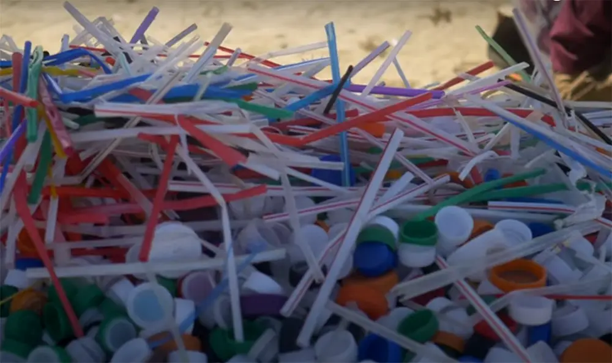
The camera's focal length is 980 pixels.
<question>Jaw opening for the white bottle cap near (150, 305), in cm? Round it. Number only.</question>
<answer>3</answer>
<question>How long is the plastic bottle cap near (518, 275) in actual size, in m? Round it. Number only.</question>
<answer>0.03</answer>
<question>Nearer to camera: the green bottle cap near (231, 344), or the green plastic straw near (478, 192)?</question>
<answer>green bottle cap</answer>
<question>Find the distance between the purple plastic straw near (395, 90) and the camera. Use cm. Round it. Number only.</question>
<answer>72</answer>
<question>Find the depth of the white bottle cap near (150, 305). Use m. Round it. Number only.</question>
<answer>0.56</answer>
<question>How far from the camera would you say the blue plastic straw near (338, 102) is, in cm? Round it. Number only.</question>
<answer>68</answer>
